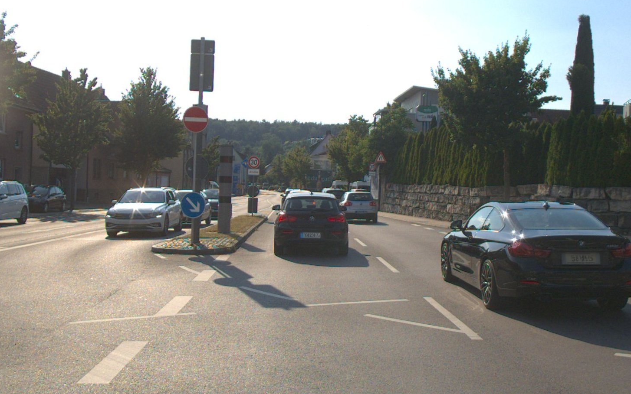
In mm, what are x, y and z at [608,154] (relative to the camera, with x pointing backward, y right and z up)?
(-25547, 10693, 1463)

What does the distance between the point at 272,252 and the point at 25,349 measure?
1064 cm

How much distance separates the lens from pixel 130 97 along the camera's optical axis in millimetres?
61292

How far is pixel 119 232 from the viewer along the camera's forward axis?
2295 centimetres

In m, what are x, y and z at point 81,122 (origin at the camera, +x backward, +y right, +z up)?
(-45.25, -15.12, 4.58)

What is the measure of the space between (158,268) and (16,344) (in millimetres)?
6403

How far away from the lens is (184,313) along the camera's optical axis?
8.69 m

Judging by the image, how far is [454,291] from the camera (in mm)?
10723

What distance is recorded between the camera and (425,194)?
41.4 metres

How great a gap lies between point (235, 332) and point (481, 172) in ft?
92.3

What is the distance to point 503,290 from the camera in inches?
342

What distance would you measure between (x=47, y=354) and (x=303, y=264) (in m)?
8.38

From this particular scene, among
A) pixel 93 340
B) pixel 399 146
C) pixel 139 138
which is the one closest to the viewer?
pixel 93 340

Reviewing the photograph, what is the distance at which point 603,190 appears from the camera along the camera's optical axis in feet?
83.2

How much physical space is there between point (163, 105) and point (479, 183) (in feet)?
114

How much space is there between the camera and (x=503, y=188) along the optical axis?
32469mm

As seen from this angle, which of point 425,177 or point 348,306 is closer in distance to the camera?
point 348,306

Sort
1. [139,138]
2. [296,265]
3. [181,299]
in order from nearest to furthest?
1. [181,299]
2. [296,265]
3. [139,138]

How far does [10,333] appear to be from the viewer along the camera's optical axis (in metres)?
7.37

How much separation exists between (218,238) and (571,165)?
48.8ft

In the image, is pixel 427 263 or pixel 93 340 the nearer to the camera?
pixel 93 340

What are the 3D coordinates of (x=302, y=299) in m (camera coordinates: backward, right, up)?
(-9.89, -0.18, -1.38)

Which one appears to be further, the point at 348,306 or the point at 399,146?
the point at 399,146
